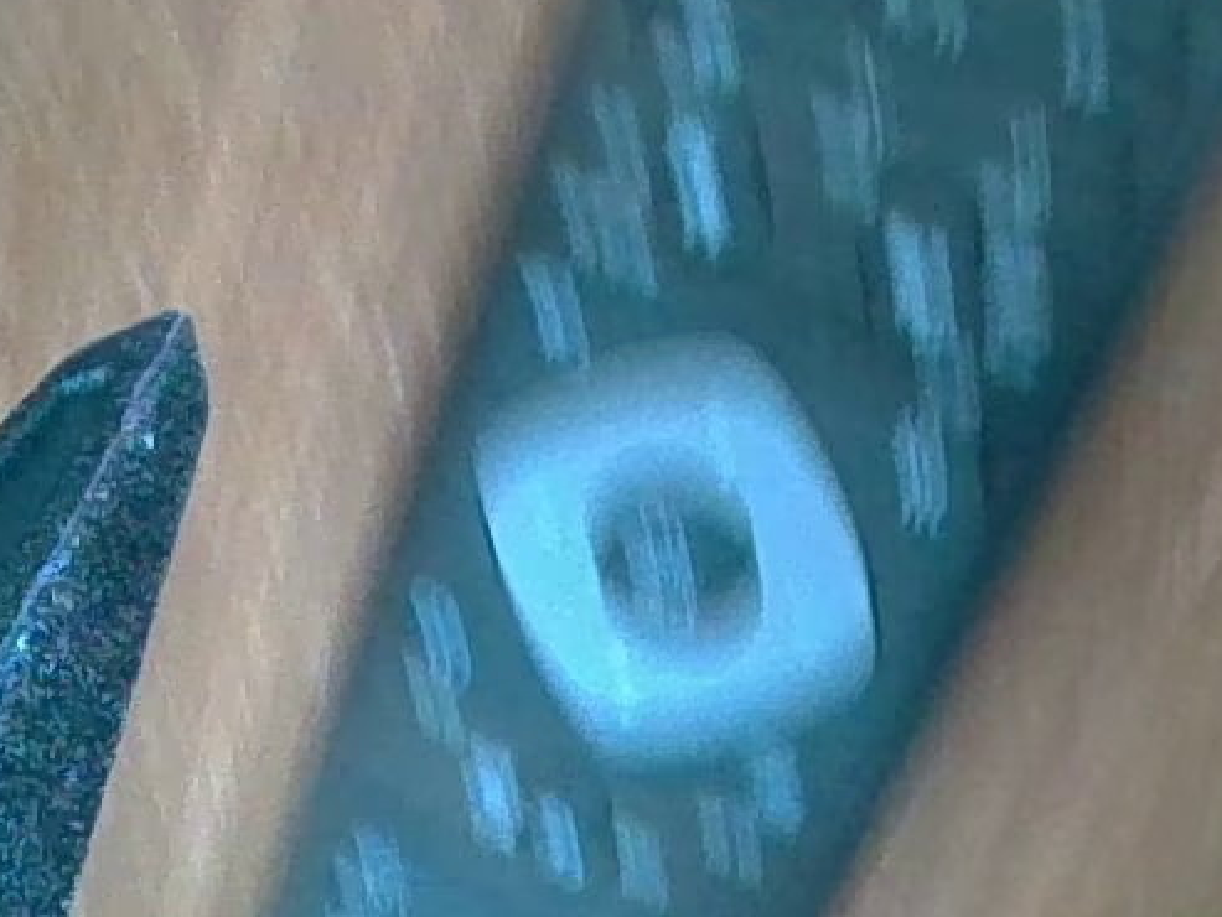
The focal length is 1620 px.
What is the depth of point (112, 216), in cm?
15.7
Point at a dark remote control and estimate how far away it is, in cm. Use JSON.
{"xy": [722, 524], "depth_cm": 13.3}
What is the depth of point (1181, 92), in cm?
11.7
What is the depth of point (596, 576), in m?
0.14
